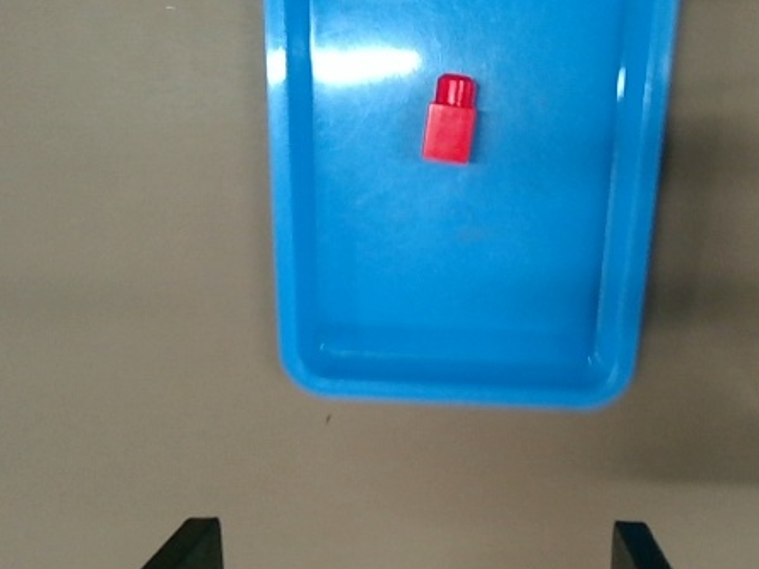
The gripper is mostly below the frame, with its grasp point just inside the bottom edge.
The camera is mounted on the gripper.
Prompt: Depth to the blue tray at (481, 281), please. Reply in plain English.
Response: Its depth is about 50.5 cm.

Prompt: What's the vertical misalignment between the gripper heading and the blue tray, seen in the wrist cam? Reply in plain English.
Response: Nudge it 5.4 cm up.

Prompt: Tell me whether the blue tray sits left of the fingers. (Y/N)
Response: N

